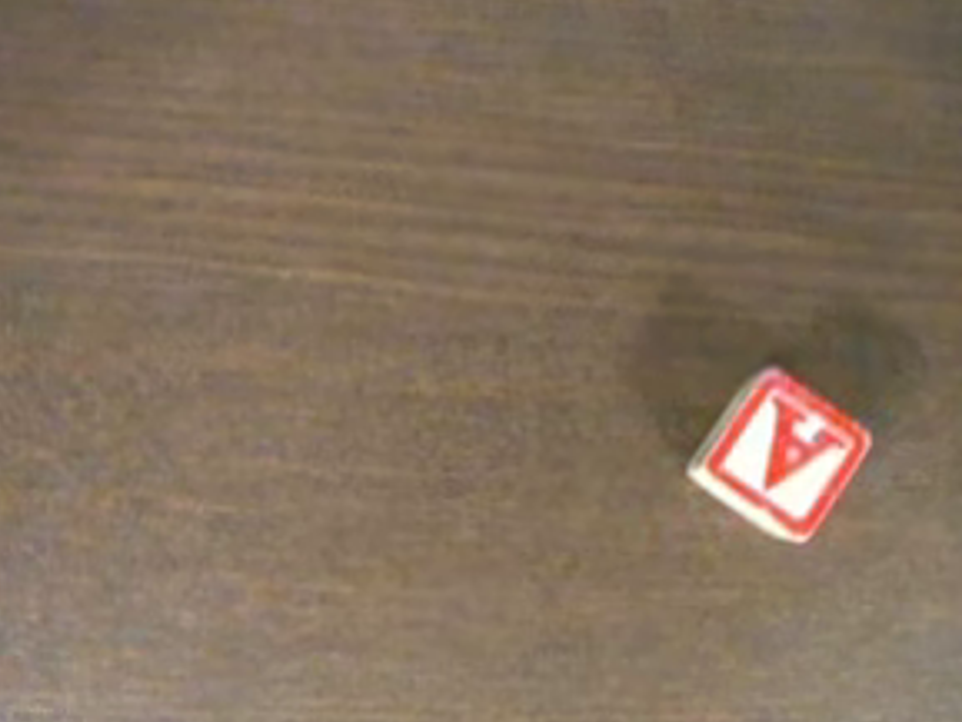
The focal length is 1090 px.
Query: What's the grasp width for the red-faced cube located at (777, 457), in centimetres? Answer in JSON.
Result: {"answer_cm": 3.2}
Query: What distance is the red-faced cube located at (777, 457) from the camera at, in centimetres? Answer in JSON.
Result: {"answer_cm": 25.0}
